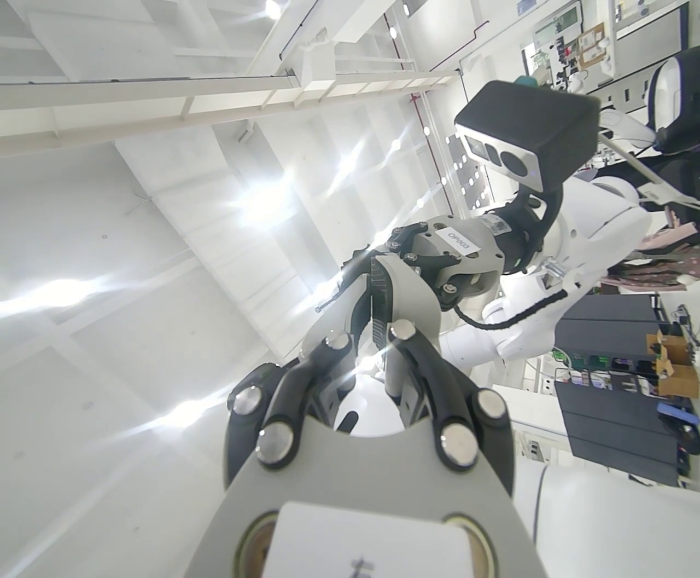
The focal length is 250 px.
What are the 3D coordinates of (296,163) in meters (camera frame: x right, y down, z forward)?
(-1.507, -2.138, 4.884)

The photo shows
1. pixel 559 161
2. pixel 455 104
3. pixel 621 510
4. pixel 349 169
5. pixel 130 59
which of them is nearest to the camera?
pixel 559 161

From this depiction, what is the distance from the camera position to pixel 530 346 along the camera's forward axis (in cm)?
46.6

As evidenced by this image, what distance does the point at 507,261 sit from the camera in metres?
0.203

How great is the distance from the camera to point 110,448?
3322 millimetres

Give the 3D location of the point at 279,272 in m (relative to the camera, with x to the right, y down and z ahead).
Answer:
(-1.793, 0.049, 4.755)

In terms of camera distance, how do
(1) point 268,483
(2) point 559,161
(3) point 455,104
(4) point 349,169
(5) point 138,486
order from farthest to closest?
1. (3) point 455,104
2. (4) point 349,169
3. (5) point 138,486
4. (2) point 559,161
5. (1) point 268,483

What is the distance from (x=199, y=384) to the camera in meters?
4.019

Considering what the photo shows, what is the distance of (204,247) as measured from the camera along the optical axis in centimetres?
393.5

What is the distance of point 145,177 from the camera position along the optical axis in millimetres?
3411

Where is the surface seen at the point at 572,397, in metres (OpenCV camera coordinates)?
(3.226, 2.030, 3.914)

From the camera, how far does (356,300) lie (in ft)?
0.354

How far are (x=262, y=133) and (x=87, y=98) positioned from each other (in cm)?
238.5

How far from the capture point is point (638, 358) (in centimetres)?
352.9

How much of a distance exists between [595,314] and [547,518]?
518.2 centimetres

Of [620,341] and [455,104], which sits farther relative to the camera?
[455,104]

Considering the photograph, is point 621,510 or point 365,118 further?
point 365,118

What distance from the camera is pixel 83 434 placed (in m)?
3.168

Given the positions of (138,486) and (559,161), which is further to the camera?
(138,486)

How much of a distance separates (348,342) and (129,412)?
523.7 cm

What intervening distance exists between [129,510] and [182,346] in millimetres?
2236

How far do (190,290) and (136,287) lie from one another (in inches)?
24.75

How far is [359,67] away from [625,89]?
4995 millimetres
